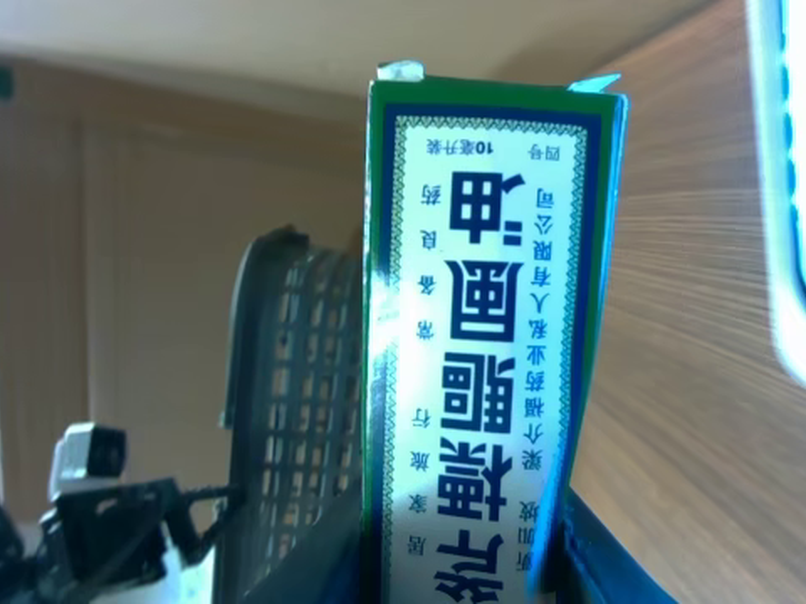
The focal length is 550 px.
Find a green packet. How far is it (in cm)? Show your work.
Position in the image: (494, 153)
Opposite edges: (366, 331), (597, 343)
Size in the image = sqrt((597 - 366)^2 + (343 - 331)^2) = 231 px
Real size ≈ 3.0 cm
Distance from the camera = focal length * real size / size in the image = 550 * 3.0 / 231 = 7.1 cm
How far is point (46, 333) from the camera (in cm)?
85.8
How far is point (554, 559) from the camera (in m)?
0.074
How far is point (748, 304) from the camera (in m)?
0.226
